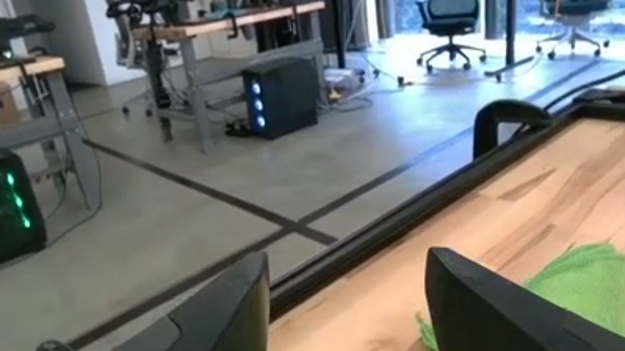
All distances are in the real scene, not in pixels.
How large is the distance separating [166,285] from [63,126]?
4.037 ft

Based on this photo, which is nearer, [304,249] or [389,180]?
[304,249]

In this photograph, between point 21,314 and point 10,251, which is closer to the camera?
point 21,314

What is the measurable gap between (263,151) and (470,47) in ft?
8.66

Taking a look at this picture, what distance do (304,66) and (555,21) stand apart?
7.969ft

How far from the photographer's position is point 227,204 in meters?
2.61

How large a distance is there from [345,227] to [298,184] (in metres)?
0.58

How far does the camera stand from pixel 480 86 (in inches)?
164.02

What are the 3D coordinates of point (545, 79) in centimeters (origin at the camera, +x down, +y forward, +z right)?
(-74.4, 397.3, 179.9)

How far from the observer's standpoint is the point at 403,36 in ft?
18.75

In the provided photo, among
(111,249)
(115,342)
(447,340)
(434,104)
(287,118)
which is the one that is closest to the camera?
(447,340)

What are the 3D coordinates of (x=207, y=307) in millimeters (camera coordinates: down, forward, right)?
(20, 76, -16)

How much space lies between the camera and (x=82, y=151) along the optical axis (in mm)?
2765

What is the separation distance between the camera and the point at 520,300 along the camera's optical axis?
3.11 inches

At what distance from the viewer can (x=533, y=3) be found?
15.475 feet

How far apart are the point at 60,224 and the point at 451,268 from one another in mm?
2888

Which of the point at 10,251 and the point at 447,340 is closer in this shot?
the point at 447,340

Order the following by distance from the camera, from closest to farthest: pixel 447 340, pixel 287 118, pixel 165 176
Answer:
pixel 447 340 < pixel 165 176 < pixel 287 118

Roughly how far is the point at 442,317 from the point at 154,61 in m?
3.62

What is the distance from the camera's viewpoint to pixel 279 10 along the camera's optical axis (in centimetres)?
338.4

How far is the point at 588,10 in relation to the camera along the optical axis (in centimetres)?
422.8

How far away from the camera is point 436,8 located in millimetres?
4871

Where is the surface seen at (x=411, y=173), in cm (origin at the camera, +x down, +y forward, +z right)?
(-1.1, 270.3, 51.7)
